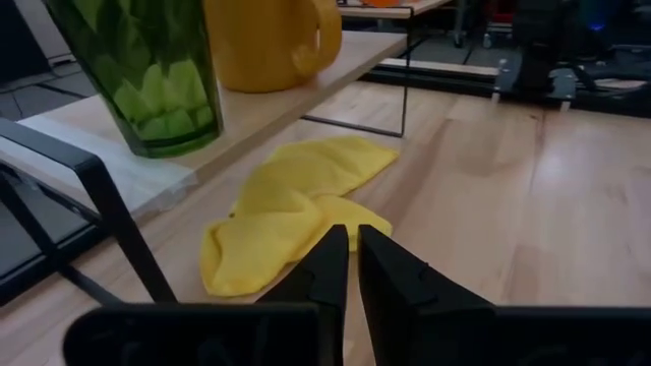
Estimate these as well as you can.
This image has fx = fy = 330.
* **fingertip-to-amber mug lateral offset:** Left 5 centimetres
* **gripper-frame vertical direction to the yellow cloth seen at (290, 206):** Down
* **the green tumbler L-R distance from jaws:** Left 11 centimetres
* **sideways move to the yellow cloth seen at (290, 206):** Left 5 centimetres
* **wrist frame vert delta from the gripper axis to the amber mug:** Up 8 centimetres
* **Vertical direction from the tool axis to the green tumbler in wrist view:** Up
